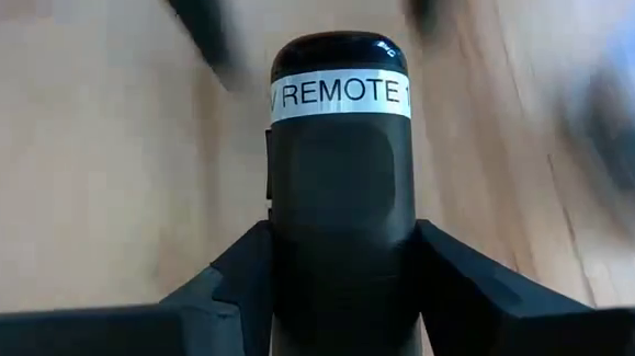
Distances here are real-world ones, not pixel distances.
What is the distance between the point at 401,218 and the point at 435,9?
10.2 cm

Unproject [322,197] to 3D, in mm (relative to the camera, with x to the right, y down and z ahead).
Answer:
(1, 5, 88)

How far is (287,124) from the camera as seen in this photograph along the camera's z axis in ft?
0.309

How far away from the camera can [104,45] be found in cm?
14.5

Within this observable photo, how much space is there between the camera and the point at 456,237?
12.8 cm

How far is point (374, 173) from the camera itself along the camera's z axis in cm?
8.9

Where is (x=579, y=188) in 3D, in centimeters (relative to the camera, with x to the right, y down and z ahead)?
(9.7, 0.4, 13.0)

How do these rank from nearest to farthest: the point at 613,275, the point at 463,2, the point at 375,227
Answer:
the point at 375,227, the point at 613,275, the point at 463,2

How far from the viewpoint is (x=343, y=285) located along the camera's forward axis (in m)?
0.085

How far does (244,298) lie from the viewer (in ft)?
0.214

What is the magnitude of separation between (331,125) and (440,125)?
2.49 inches

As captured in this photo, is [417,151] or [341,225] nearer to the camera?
[341,225]

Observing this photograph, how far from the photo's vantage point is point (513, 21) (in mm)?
144

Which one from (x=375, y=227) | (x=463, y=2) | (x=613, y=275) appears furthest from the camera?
(x=463, y=2)

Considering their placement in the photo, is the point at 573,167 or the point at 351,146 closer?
the point at 351,146

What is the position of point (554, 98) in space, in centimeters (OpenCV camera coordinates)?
(9.3, -3.1, 13.8)

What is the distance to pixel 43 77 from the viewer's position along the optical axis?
0.467ft

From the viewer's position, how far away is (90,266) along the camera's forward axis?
128 millimetres

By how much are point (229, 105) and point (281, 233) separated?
0.226ft

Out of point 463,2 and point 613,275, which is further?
point 463,2

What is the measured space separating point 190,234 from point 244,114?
0.163 ft

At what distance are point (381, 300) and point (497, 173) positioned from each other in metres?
0.077
